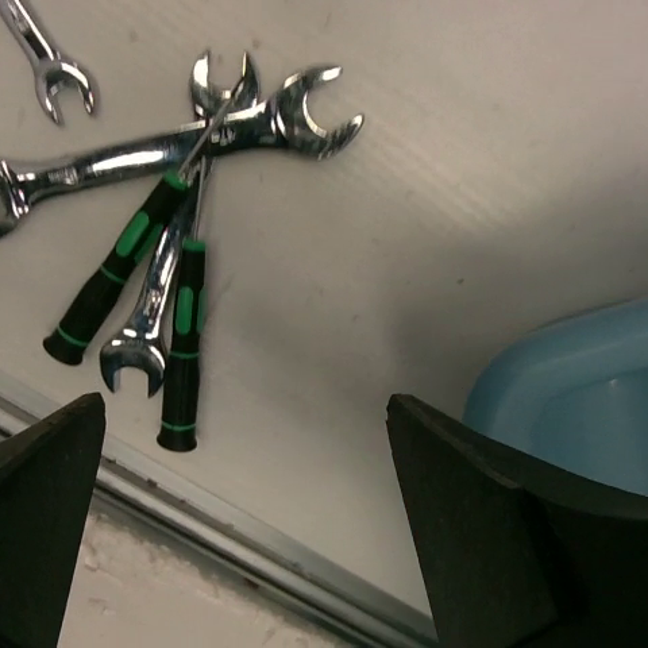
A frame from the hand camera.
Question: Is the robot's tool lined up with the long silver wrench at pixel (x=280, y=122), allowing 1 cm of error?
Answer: No.

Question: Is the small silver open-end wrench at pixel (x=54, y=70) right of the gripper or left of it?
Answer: Left.

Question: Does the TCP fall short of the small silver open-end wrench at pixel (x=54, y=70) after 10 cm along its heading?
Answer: Yes.

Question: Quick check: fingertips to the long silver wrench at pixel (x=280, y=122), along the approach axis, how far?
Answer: 0.124 m.

